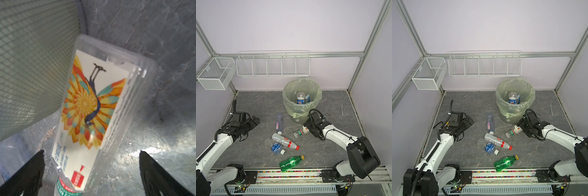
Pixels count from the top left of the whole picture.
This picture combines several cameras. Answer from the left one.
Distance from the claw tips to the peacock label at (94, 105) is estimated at 5.0 centimetres.
